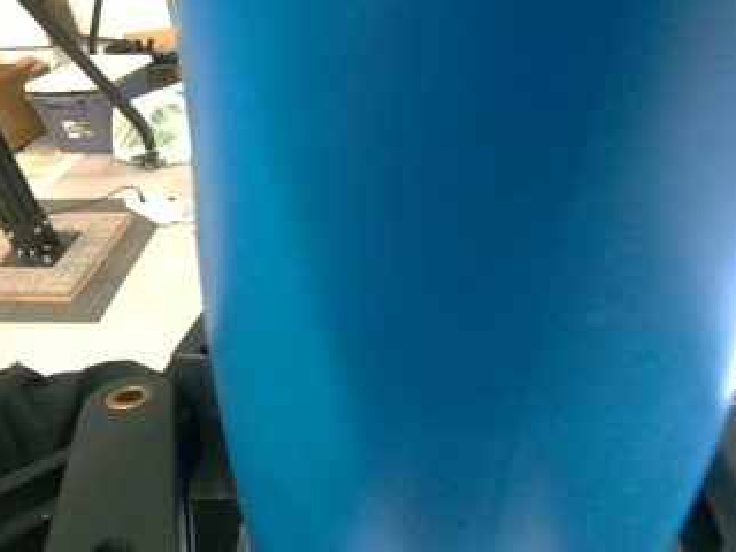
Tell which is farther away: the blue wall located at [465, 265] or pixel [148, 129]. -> pixel [148, 129]
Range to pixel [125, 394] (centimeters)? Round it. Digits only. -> 8
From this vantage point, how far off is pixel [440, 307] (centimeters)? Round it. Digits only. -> 4
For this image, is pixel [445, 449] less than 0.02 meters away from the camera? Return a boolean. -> False
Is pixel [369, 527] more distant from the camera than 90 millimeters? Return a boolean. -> False
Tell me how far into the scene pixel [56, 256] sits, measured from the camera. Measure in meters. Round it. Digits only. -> 1.56
